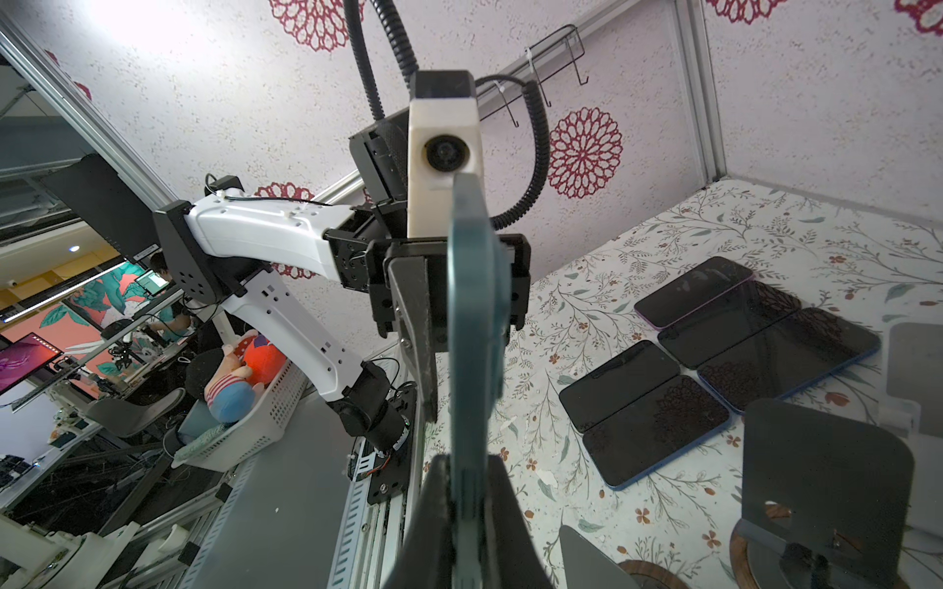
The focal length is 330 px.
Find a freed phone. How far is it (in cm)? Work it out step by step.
Location: (679, 414)
Edges: (595, 464), (711, 395)
Size in the image = √((711 - 595)² + (464 - 395)²) = 135 px
True size ≈ 14.5 cm
Depth = focal length × true size / size in the image = 330 × 14.5 / 135 = 35.4 cm
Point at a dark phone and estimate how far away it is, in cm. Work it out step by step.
Location: (807, 346)
Edges: (772, 324), (804, 387)
Size in the image = √((804 - 772)² + (387 - 324)²) = 71 px
True size ≈ 7.6 cm
Depth = focal length × true size / size in the image = 330 × 7.6 / 71 = 35.3 cm
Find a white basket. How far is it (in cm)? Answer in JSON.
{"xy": [260, 428], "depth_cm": 74.9}
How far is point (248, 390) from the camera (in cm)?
73.6
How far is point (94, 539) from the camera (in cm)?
72.0
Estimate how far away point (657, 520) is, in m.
0.312
